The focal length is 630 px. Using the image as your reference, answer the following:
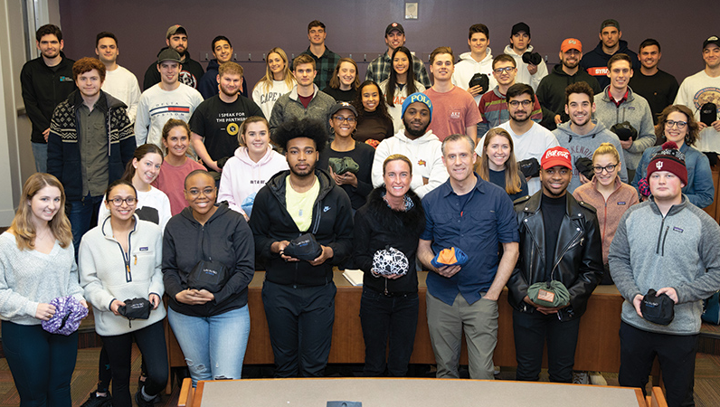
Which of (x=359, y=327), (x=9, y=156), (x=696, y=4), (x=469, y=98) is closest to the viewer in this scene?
(x=359, y=327)

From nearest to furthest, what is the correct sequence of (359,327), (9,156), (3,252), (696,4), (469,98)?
(3,252) → (359,327) → (469,98) → (9,156) → (696,4)

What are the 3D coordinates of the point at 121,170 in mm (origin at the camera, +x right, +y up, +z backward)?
(-1697, 235, -4509)

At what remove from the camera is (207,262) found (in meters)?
3.16

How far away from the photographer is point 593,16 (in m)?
7.97

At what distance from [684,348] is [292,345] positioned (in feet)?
6.44

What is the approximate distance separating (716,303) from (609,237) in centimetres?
133

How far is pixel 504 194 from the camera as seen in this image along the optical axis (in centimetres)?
325

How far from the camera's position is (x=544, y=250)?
127 inches

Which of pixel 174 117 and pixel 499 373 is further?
pixel 174 117

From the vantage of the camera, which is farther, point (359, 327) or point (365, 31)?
point (365, 31)

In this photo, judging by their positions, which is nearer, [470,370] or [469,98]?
[470,370]

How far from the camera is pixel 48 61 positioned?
17.8ft

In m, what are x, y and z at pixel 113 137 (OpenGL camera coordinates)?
(-1.73, 0.47, -4.45)

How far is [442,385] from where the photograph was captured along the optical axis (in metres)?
2.46

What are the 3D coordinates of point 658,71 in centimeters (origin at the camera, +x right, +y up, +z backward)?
(281, 124, -589)

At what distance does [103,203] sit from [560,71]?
13.1 feet

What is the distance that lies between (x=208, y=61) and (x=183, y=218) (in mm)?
5378

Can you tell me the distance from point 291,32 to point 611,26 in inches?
155

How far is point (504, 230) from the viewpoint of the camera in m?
3.23

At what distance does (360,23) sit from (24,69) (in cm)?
413

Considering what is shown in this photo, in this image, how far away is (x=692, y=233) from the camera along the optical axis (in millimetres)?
2957

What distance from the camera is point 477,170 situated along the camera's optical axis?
3958 millimetres
